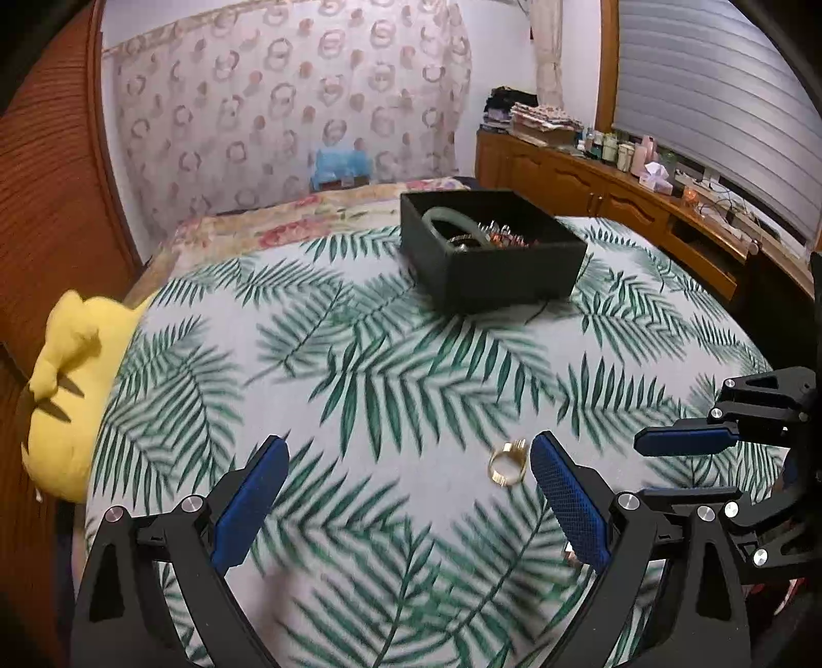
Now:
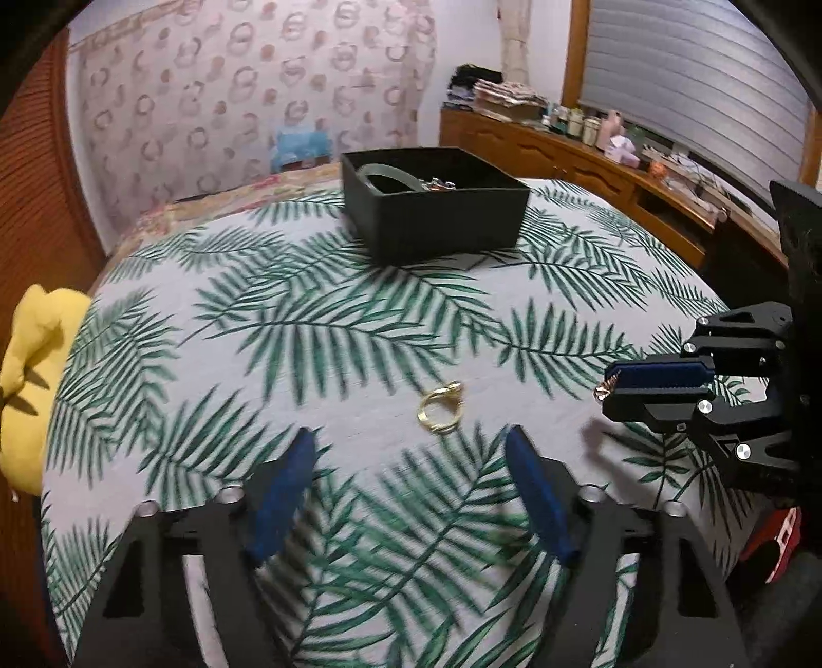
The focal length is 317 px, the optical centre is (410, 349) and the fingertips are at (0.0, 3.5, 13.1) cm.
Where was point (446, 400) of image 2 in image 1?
[512, 456]
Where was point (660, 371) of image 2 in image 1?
[687, 437]
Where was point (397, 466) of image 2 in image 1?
[469, 516]
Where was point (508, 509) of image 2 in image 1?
[562, 553]
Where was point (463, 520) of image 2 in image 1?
[524, 562]
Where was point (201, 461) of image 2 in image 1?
[277, 507]
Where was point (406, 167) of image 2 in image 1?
[464, 210]
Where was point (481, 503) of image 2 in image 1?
[539, 548]
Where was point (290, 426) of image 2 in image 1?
[368, 478]
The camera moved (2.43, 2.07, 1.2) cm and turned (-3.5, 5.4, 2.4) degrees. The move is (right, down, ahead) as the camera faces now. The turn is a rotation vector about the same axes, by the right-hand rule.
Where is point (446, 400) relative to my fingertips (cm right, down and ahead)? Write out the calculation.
In image 1: (512, 456)
Lens distortion: too large to triangulate
Depth ≈ 15.5 cm
Right of the camera = (x − centre x) × depth / focal length = (446 − 410) × 15.5 / 317 = 1.8 cm
Down from the camera = (y − centre y) × depth / focal length = (400 − 349) × 15.5 / 317 = 2.5 cm
From the fingertips = (right, down, depth) − fingertips = (1.8, 2.5, 15.5) − (0.0, 3.5, 13.1) = (1.8, -1.0, 2.4) cm
Between the fingers? no
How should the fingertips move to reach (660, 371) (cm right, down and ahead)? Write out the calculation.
In image 1: (687, 437)
Lens distortion: too large to triangulate
Depth ≈ 11.4 cm
Right of the camera ≈ 11.7 cm
Down from the camera ≈ 1.0 cm
From the fingertips = (right, down, depth) − fingertips = (11.7, 1.0, 11.4) − (0.0, 3.5, 13.1) = (11.7, -2.5, -1.7) cm
Between the fingers? no
